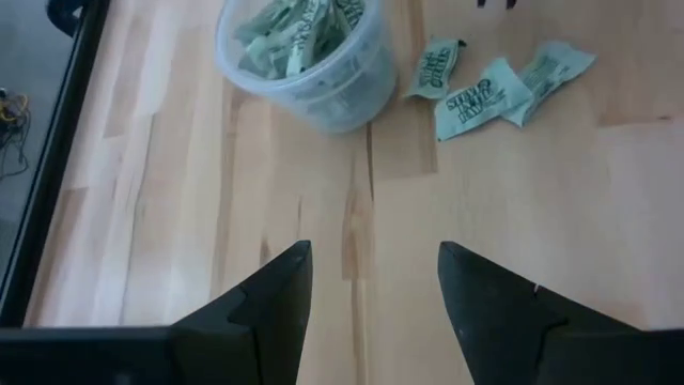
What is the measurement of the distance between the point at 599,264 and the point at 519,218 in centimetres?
4.2

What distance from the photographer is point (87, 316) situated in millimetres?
302

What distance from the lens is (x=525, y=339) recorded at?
64 millimetres

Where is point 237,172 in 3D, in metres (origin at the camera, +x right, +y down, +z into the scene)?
(-0.087, -0.021, 0.283)

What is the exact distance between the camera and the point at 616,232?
0.174 metres

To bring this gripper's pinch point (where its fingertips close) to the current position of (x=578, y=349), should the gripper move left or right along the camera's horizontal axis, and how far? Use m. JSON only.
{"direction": "right", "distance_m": 0.025}

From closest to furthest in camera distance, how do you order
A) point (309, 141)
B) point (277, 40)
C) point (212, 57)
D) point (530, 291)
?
point (530, 291) → point (277, 40) → point (309, 141) → point (212, 57)

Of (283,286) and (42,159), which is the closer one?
(283,286)

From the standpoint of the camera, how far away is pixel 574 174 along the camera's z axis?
188 millimetres

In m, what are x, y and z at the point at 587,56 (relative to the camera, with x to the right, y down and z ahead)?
(0.142, -0.083, 0.201)

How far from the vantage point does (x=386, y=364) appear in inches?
7.77

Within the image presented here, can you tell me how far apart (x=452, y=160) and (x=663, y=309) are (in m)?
0.124

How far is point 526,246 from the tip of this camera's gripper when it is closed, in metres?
0.118

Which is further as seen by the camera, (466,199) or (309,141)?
(309,141)

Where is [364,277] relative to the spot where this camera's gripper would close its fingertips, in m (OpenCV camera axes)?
(0.002, 0.031, 0.107)

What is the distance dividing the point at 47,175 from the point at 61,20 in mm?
228

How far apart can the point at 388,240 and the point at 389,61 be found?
0.111 m

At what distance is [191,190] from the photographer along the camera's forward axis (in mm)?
297

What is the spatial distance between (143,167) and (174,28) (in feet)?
0.543

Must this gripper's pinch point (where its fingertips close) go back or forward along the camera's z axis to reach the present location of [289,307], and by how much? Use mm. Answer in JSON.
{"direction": "back", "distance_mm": 32}

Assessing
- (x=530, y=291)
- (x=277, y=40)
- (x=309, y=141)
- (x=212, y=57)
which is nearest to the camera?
(x=530, y=291)

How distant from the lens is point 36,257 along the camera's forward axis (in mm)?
348

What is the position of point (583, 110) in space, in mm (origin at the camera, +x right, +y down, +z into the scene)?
(136, -50, 196)

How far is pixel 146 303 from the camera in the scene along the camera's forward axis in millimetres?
279

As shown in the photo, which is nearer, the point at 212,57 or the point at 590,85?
the point at 590,85

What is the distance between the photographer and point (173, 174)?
31.1 cm

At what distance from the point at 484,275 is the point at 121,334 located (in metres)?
0.071
